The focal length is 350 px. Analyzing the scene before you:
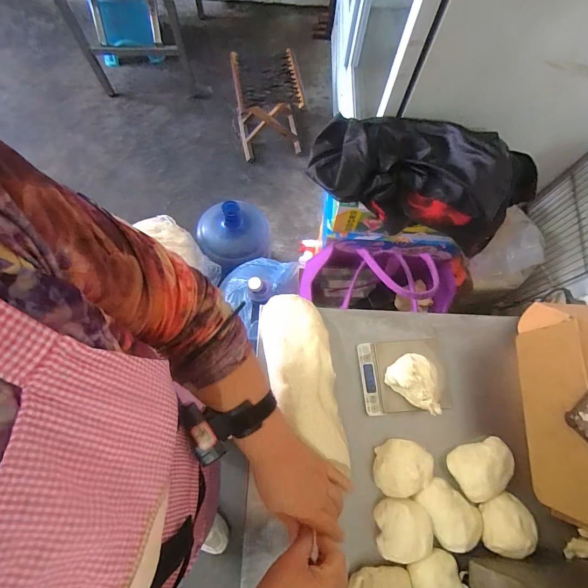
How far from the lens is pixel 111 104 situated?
166.0 centimetres

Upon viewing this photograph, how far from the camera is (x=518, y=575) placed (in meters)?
0.38

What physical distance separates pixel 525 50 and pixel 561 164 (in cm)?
41.6

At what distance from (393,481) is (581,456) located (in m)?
0.22

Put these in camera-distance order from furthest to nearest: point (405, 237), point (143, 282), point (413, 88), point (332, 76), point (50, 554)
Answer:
point (332, 76), point (405, 237), point (413, 88), point (143, 282), point (50, 554)

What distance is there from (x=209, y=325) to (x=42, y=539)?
20.7cm

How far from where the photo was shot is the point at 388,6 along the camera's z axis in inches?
61.62

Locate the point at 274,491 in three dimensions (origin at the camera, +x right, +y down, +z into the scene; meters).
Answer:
(-0.023, 0.224, 0.394)

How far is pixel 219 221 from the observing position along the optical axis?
106.4cm

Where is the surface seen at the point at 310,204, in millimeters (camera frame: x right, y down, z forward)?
(74, -397, 1541)

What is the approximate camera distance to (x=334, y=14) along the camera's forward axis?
1.74 m

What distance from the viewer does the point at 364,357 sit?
0.53 meters

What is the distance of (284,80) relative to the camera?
1392 millimetres

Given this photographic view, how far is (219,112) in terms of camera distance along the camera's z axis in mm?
1655

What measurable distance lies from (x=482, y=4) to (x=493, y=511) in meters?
0.78

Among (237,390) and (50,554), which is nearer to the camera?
(50,554)

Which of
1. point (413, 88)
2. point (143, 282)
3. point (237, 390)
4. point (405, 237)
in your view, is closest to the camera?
point (143, 282)

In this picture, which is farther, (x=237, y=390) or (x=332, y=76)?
(x=332, y=76)

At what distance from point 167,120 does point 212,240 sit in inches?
35.52

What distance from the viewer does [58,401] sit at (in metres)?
0.20

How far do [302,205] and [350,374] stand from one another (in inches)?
45.08

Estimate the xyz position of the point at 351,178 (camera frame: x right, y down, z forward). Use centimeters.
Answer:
(11.8, -23.9, 71.8)

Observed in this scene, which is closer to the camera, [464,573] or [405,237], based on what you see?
[464,573]
